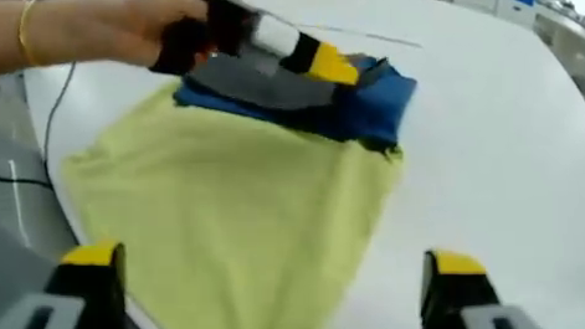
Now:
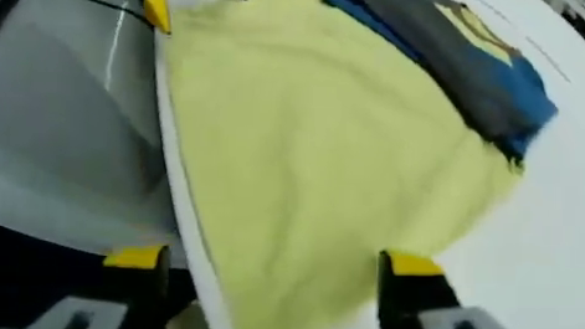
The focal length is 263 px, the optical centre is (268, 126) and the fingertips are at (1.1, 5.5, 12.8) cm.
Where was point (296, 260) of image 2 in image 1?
[251, 325]
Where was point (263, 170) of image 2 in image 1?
[192, 270]
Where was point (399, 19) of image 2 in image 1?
[245, 90]
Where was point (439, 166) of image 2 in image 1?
[324, 192]
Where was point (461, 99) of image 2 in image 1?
[322, 129]
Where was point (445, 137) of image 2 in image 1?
[319, 165]
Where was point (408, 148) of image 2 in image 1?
[292, 193]
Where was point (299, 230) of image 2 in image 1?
[240, 299]
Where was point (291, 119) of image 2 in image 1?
[192, 220]
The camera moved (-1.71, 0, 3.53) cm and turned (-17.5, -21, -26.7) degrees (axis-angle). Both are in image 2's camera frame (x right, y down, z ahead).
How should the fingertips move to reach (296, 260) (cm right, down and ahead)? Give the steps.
Same point in image 1: (251, 325)
Lens distortion: too large to triangulate
Depth ≈ 13.1 cm
Right of the camera ≈ 1.6 cm
Down from the camera ≈ 7.5 cm
Offset = (right, down, depth) − fingertips = (1.6, 7.5, 13.1) − (1.1, 5.5, 12.8) = (0.5, 2.0, 0.3) cm
Between the fingers? no
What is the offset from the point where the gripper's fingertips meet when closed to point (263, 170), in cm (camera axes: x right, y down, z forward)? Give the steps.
Same point in image 1: (192, 270)
Lens distortion: too large to triangulate
Depth ≈ 16.7 cm
Right of the camera = (x − centre x) × depth / focal length = (263 − 268) × 16.7 / 263 = -0.3 cm
Down from the camera = (y − centre y) × depth / focal length = (170 − 126) × 16.7 / 263 = 2.8 cm
Offset = (right, down, depth) − fingertips = (-0.3, 2.8, 16.7) − (1.1, 5.5, 12.8) = (-1.4, -2.7, 3.9) cm
Between the fingers? no
